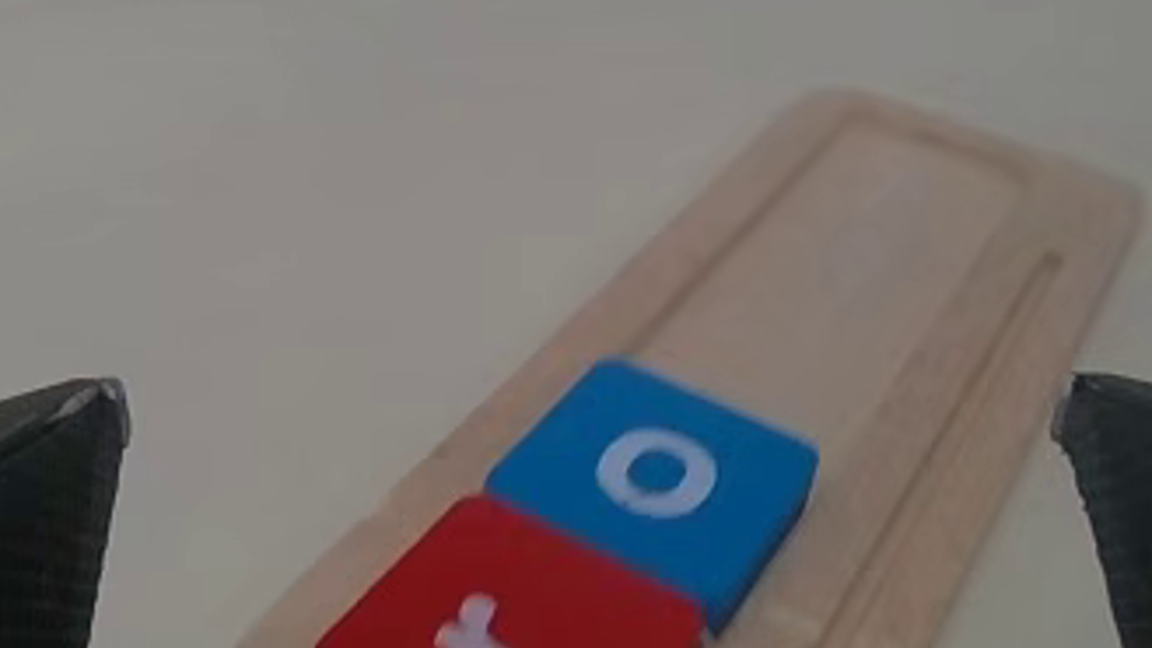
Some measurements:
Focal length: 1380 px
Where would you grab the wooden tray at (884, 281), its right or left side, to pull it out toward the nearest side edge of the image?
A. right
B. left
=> A
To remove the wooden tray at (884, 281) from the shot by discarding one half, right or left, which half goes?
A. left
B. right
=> B
